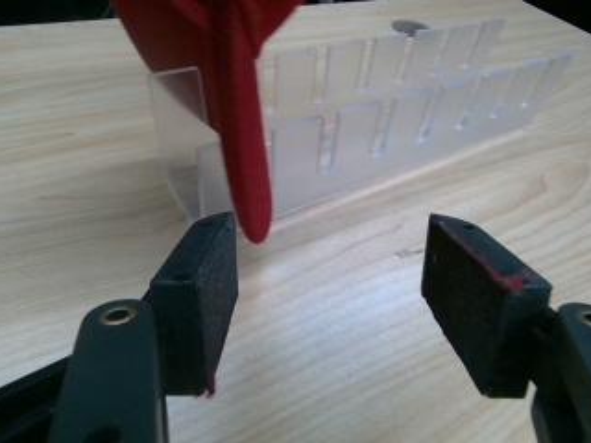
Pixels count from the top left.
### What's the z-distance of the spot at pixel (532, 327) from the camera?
7.4 cm

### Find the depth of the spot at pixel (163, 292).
7.2 cm

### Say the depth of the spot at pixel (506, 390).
7.9 cm

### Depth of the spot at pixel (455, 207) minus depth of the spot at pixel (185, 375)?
23.4 cm

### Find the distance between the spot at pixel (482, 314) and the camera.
7.9 cm

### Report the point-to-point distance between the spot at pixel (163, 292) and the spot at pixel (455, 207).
28.3 cm

